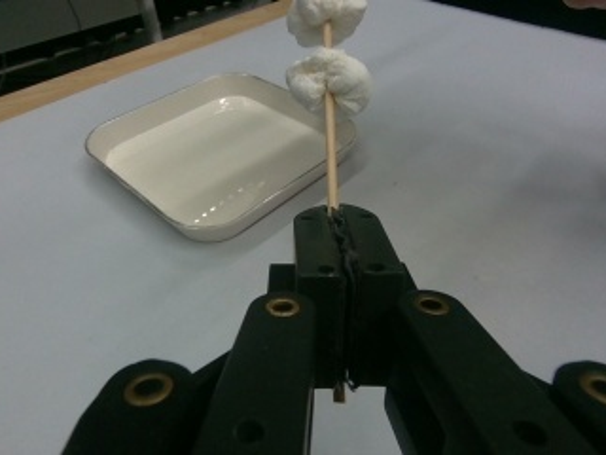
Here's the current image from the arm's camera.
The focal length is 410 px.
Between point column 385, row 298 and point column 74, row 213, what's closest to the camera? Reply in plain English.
Of the two, point column 385, row 298 and point column 74, row 213, the one nearest the camera is point column 385, row 298.
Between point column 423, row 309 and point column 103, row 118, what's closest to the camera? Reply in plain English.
Of the two, point column 423, row 309 and point column 103, row 118, the one nearest the camera is point column 423, row 309.
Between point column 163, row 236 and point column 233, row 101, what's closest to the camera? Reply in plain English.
Of the two, point column 163, row 236 and point column 233, row 101, the one nearest the camera is point column 163, row 236.
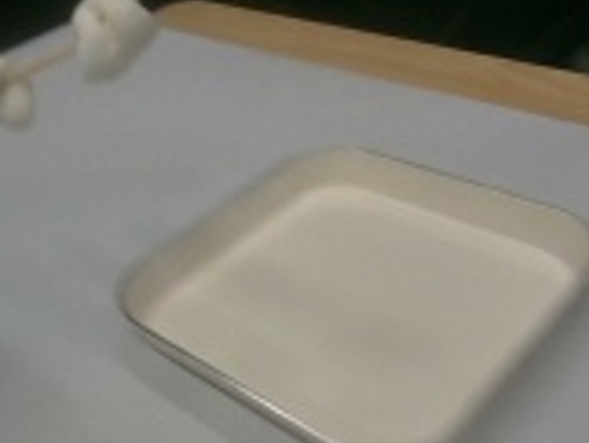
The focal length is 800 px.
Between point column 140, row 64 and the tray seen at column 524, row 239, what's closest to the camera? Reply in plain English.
Of the two, point column 140, row 64 and the tray seen at column 524, row 239, the one nearest the camera is the tray seen at column 524, row 239.
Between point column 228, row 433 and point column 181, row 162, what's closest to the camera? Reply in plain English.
Of the two, point column 228, row 433 and point column 181, row 162, the one nearest the camera is point column 228, row 433.
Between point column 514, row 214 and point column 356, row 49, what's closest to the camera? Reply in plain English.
Of the two, point column 514, row 214 and point column 356, row 49, the one nearest the camera is point column 514, row 214.
